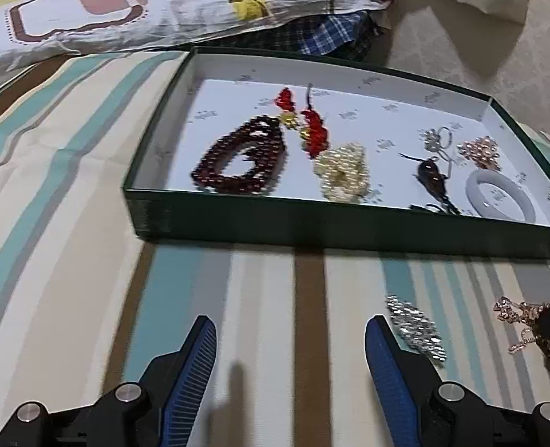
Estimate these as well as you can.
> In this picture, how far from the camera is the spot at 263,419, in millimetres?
125 millimetres
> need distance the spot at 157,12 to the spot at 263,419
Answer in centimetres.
63.3 centimetres
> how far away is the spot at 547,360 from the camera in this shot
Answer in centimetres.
15.1 centimetres
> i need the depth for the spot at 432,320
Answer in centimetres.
16.6 centimetres
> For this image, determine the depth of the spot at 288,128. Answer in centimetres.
27.0 centimetres
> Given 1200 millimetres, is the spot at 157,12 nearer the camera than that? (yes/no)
Yes
